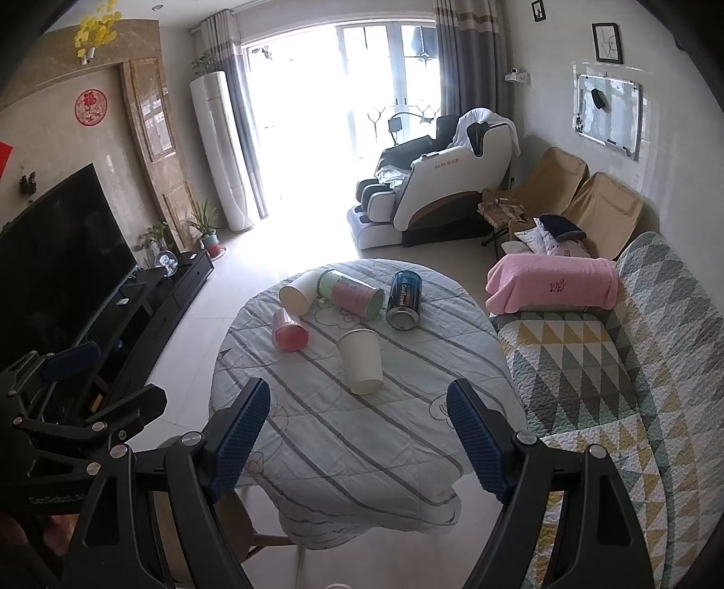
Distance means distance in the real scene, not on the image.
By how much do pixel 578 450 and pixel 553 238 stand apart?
1.017m

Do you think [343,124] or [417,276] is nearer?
[417,276]

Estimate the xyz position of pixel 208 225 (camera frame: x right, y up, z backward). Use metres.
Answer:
(-1.382, 0.788, -2.249)

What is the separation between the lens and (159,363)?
1441 mm

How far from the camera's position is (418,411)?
404 millimetres

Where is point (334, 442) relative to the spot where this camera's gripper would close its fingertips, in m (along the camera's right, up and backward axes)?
(-0.036, -0.159, -0.251)

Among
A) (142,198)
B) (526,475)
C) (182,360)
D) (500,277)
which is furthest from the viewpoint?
(142,198)

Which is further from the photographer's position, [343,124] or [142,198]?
[343,124]

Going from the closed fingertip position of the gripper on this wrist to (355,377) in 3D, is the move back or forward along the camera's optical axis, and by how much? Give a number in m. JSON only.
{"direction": "forward", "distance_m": 0.282}

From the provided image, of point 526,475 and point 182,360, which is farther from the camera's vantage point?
point 182,360

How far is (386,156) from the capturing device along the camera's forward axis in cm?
210.5

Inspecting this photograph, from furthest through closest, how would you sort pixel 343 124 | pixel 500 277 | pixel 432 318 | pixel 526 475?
pixel 343 124
pixel 500 277
pixel 432 318
pixel 526 475

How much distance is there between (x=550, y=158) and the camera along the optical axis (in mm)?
1449

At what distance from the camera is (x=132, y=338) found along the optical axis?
1.296m

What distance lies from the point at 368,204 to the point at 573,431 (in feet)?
5.972

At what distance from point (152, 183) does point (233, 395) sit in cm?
209.8

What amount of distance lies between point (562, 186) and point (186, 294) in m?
2.746

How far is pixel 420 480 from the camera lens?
1.077 feet

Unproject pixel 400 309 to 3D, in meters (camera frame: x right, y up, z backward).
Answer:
(0.078, 0.002, -0.503)

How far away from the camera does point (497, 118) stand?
154.0cm

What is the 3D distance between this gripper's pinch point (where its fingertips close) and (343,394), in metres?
0.330

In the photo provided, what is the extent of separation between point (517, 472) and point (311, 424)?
1.255 ft

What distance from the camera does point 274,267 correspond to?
2.061 meters

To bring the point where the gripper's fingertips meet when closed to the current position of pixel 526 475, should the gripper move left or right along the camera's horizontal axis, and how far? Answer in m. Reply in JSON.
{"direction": "right", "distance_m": 0.049}

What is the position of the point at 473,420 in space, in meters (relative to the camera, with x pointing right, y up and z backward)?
(0.044, -0.041, -0.093)

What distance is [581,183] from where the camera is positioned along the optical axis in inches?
45.86

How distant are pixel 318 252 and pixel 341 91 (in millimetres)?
1810
